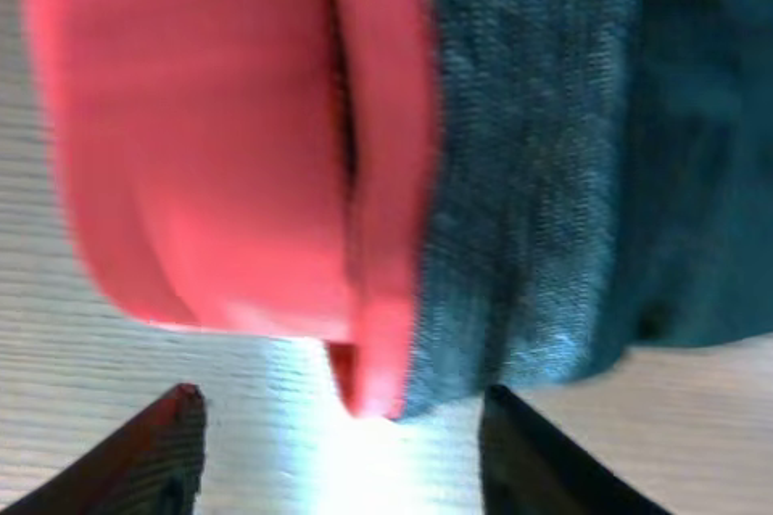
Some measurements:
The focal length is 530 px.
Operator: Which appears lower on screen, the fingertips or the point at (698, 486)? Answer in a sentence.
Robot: In the picture, the point at (698, 486) appears lower than the fingertips.
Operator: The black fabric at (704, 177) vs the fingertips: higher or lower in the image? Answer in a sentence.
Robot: In the image, the black fabric at (704, 177) appears higher than the fingertips.
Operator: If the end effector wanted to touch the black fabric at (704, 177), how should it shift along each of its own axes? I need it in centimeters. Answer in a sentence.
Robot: In the end effector's own frame, reaching the black fabric at (704, 177) takes a move of 9.2 cm to the right, 2.7 cm up and 5.0 cm forward.
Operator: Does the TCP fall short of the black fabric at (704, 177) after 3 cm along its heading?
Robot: Yes
